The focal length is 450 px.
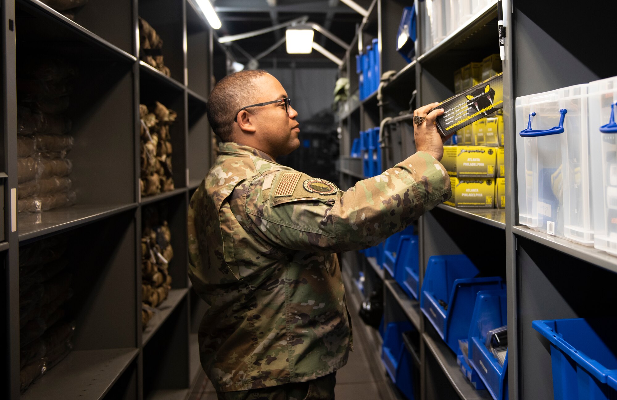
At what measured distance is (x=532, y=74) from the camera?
3.66 feet

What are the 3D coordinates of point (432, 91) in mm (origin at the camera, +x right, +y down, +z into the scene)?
(563, -491, 2051)

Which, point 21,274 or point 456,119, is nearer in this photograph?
point 456,119

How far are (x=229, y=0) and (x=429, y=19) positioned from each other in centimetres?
361

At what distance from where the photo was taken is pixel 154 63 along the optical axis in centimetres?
262

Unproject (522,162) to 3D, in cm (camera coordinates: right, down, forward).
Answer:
(52, -9, 111)

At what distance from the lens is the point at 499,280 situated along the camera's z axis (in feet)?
5.65

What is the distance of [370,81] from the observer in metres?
3.56

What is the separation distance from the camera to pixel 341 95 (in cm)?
573

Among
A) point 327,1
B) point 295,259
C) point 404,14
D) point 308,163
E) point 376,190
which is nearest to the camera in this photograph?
point 376,190

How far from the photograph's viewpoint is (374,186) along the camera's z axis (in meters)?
1.19

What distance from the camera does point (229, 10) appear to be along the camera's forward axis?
16.3 feet

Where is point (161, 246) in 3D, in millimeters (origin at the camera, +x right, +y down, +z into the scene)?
(-906, 288, 2801)

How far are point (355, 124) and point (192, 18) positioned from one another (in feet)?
7.74

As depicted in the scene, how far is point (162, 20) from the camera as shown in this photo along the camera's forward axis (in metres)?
2.91

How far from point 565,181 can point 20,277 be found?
1.69 m

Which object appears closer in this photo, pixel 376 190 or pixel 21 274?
pixel 376 190

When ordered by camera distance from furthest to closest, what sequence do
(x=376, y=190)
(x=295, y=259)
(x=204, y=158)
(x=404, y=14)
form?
(x=204, y=158) → (x=404, y=14) → (x=295, y=259) → (x=376, y=190)

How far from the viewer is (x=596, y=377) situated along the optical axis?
820 millimetres

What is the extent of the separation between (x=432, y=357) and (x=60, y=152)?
1866mm

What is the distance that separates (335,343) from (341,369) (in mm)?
1985

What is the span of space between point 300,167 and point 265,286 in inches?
232

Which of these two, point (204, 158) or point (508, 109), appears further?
point (204, 158)
